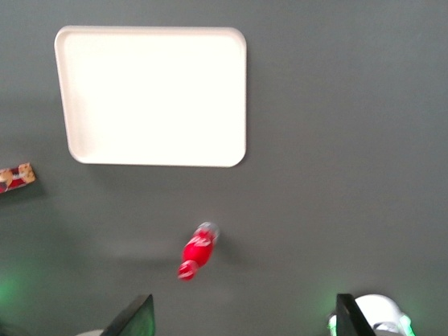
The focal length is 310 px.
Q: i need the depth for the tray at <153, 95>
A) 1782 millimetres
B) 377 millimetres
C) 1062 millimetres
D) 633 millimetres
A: D) 633 millimetres
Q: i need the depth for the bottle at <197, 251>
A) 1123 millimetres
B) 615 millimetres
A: B) 615 millimetres
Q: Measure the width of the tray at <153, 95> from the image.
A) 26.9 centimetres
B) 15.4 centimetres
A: A) 26.9 centimetres
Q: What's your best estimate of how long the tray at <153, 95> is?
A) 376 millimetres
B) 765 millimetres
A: A) 376 millimetres
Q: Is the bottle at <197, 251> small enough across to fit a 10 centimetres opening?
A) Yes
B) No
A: A) Yes
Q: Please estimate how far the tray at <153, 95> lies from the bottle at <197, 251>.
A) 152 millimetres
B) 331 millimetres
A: B) 331 millimetres
